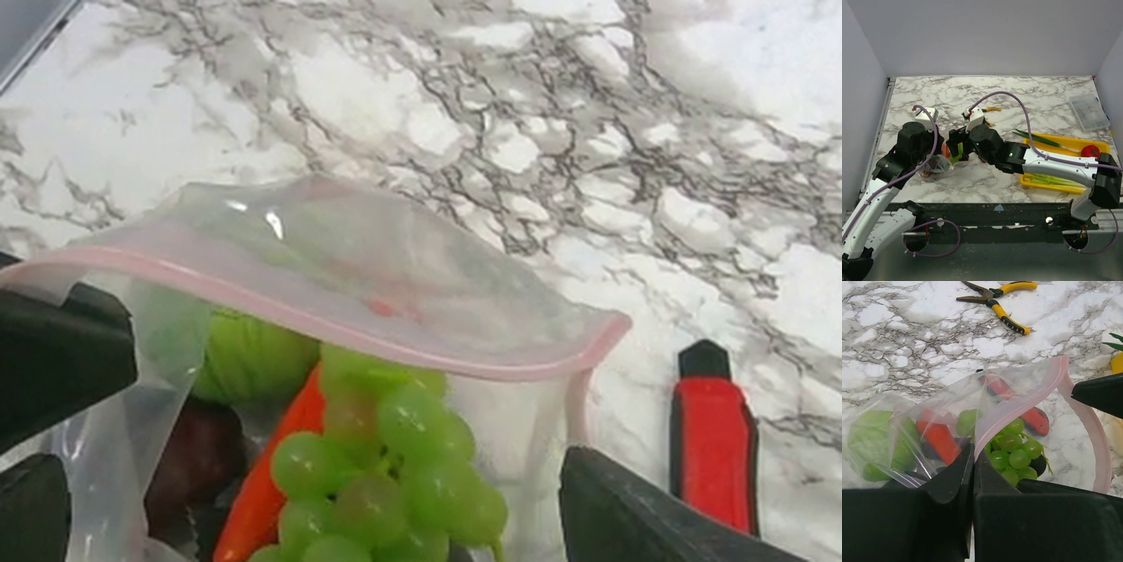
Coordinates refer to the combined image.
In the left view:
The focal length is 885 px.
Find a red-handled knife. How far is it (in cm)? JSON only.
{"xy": [715, 455], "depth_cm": 33.9}
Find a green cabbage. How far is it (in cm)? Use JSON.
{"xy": [249, 354], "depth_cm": 33.5}
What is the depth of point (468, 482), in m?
0.222
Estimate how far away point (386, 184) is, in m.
0.439
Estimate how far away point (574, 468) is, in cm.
14.0
